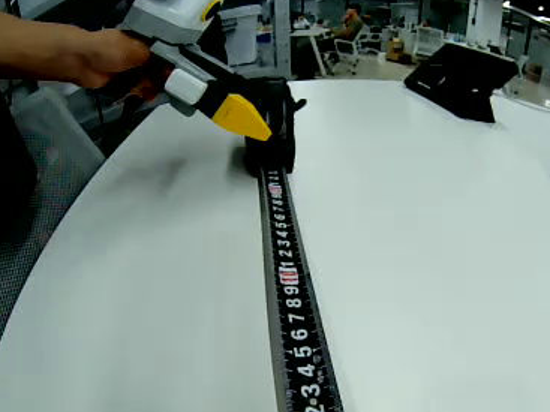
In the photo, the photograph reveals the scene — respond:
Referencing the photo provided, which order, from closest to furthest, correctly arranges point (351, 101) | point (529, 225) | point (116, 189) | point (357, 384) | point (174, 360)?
point (357, 384)
point (174, 360)
point (529, 225)
point (116, 189)
point (351, 101)

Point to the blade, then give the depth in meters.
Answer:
[294, 291], 0.165 meters

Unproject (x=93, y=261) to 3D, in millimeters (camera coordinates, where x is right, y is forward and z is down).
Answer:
(-149, 226, 36)

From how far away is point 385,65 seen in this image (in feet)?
14.364

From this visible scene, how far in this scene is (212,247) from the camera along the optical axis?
0.718 feet

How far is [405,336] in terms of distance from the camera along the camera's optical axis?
0.144m

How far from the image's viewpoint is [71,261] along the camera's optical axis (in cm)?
23.0

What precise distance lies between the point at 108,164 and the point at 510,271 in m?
0.470

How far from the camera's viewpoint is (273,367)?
13.8 cm

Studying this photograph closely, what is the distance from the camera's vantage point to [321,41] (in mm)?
3720

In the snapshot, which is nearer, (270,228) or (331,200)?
(270,228)

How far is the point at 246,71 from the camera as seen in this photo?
3.731ft

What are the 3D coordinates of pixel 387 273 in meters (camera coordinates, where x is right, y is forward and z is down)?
(0.068, 0.182, 0.040)

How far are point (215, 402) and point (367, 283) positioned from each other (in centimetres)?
10.9

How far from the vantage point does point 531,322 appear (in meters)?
0.135

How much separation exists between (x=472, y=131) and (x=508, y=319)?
345mm

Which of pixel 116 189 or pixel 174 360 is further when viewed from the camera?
pixel 116 189

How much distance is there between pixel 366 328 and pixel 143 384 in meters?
0.123
